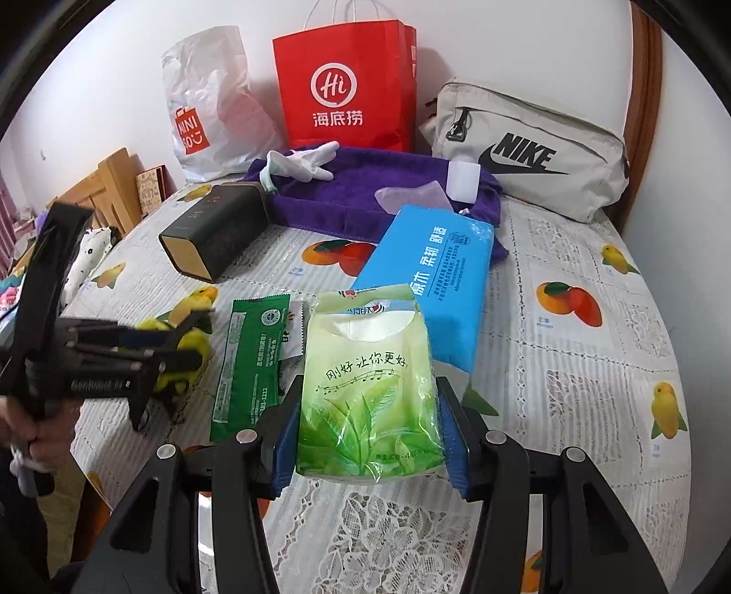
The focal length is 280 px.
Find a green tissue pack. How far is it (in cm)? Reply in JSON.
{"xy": [369, 427], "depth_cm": 9.1}
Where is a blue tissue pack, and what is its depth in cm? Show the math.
Pixel: (435, 250)
Opposite edges: (366, 264), (483, 299)
Span in pixels = sqrt((483 - 366)^2 + (299 - 264)^2) = 122 px
Actual span ≈ 8.4 cm
Depth = focal length * actual span / span in pixels = 280 * 8.4 / 122 = 19.3 cm
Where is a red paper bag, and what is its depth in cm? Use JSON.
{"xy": [348, 77], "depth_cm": 34.0}
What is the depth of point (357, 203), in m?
0.36
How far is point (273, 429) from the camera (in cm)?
7.9
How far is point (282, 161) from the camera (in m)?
0.33
